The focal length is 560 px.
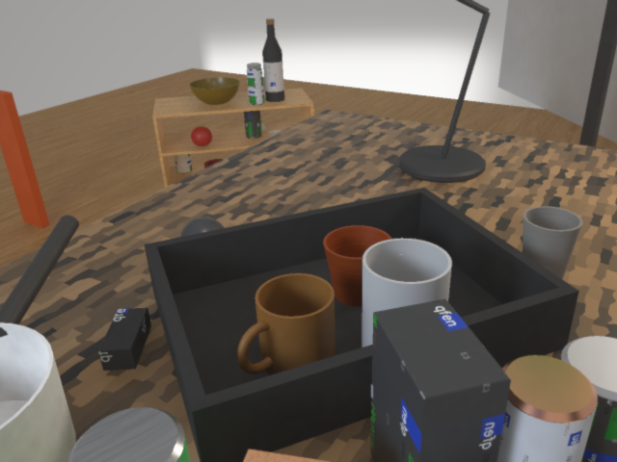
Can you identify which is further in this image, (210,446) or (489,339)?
(489,339)

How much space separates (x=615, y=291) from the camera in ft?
2.272

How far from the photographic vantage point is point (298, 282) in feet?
1.983

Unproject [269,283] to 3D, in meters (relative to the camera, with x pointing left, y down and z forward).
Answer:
(0.041, 0.055, 0.591)

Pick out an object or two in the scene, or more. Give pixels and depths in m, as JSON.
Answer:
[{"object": "box", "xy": [125, 339], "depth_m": 0.605}, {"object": "mug", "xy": [291, 333], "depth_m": 0.541}]

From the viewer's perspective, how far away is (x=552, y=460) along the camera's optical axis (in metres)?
0.380

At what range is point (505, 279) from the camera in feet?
2.158

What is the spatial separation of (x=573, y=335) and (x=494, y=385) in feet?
1.075

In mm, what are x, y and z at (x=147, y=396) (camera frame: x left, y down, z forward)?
(161, 166, 568)

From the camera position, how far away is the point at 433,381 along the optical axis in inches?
13.82

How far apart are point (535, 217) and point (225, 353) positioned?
41.9cm

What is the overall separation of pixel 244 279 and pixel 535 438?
0.450m

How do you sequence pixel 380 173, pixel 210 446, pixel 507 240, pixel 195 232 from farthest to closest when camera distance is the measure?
pixel 380 173 → pixel 507 240 → pixel 195 232 → pixel 210 446

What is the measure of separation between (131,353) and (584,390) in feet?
1.422

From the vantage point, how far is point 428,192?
31.43 inches

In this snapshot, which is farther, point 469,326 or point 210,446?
point 469,326

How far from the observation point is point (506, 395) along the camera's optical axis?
0.356 metres

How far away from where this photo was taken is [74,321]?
68.5 centimetres
